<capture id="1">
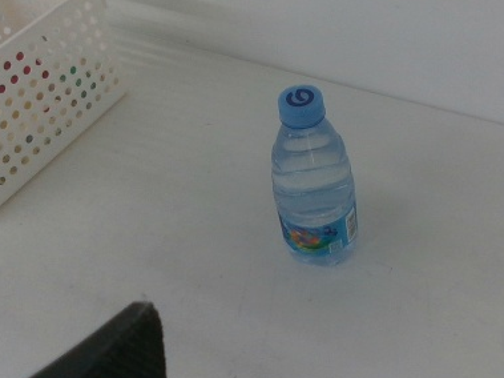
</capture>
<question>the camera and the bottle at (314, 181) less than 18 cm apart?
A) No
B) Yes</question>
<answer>A)</answer>
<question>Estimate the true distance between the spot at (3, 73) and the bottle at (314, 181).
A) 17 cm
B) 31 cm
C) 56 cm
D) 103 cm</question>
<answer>B)</answer>
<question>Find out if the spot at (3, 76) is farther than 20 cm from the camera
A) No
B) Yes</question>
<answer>B)</answer>
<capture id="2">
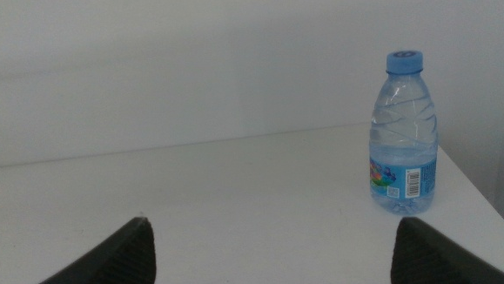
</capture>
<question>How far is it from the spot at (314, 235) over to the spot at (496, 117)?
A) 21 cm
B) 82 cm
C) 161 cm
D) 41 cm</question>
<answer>D)</answer>
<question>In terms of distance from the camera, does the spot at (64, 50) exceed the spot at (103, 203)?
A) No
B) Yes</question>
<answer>B)</answer>
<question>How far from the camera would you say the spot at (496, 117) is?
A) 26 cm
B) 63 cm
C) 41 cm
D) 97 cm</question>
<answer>B)</answer>
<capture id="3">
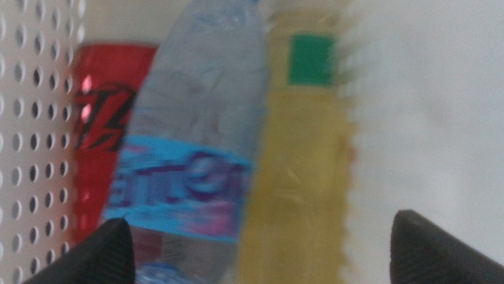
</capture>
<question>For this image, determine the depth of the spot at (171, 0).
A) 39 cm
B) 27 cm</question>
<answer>B)</answer>
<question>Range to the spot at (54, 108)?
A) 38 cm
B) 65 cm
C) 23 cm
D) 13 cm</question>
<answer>C)</answer>
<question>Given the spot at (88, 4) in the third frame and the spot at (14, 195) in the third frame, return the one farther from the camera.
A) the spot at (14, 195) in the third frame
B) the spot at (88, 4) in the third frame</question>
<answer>B)</answer>
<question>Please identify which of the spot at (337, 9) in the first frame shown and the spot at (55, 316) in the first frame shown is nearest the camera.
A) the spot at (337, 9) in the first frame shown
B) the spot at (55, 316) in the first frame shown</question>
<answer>B)</answer>
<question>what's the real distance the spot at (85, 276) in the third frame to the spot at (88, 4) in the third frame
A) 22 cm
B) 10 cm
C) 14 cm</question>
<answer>A)</answer>
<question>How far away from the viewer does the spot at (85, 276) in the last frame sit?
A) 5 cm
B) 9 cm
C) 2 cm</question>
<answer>B)</answer>
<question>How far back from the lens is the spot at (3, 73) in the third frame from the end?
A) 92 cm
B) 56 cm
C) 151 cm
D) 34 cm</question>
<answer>B)</answer>
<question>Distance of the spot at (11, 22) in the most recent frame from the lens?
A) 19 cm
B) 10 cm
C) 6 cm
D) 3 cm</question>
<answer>A)</answer>
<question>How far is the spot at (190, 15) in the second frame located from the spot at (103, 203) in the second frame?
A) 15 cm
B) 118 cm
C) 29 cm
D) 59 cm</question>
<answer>C)</answer>
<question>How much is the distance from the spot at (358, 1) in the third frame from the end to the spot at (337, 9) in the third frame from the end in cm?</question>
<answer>3 cm</answer>
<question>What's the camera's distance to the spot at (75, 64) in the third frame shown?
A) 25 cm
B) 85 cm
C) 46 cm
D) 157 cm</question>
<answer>A)</answer>
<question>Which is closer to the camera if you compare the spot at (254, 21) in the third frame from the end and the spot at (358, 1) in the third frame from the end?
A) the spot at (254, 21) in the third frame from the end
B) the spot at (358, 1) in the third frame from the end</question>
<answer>B)</answer>
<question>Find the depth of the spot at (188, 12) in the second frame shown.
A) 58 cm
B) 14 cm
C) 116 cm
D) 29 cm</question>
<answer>A)</answer>
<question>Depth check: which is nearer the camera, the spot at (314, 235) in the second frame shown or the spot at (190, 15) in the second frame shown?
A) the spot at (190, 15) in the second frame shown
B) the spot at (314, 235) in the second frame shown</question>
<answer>B)</answer>
